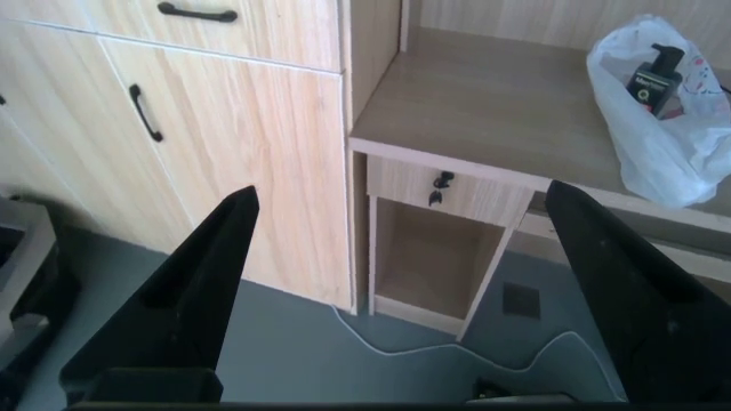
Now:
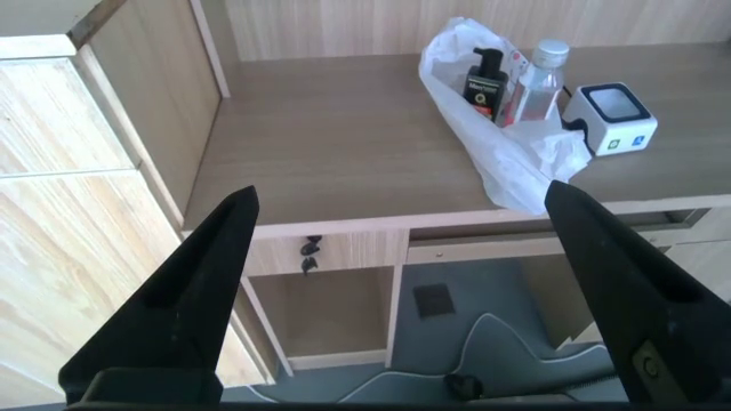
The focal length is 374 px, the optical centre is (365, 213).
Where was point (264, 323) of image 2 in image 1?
[372, 250]
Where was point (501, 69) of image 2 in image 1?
[677, 69]
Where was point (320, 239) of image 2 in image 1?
[452, 178]
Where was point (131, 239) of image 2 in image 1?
[312, 133]
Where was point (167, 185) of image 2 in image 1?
[352, 96]
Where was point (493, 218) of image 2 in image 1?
[621, 204]
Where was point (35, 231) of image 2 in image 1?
[254, 107]
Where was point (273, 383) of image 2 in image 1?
[355, 314]
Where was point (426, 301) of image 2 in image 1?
[513, 299]
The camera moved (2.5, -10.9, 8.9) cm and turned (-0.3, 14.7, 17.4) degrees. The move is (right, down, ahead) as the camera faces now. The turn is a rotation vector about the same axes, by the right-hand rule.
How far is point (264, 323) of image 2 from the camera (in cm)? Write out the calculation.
Match in image 1: (372, 250)
Lens distortion: small
With the camera's turn undone = (372, 250) rotated by (0.3, -14.7, -17.4) degrees = (287, 260)
Parallax in y = 260 - 323 = -63 px
Pixels from centre = 260 - 213 = 47 px
Depth = (focal length × move down - pixels from centre × move ahead) / parallax = (374 × (-10.9) - 47 × 8.9) / (-63) = (-4076.6 - 418.3) / (-63) = -4494.9 / (-63) = 71.3 cm
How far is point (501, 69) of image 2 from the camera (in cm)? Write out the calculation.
Match in image 1: (677, 69)
Lens distortion: small
With the camera's turn undone = (677, 69) rotated by (0.3, -14.7, -17.4) degrees = (496, 25)
Parallax in y = 25 - 69 = -44 px
Pixels from centre = 25 - 213 = -188 px
Depth = (focal length × move down - pixels from centre × move ahead) / parallax = (374 × (-10.9) - (-188) × 8.9) / (-44) = (-4076.6 - (-1673.2)) / (-44) = -2403.4 / (-44) = 54.6 cm
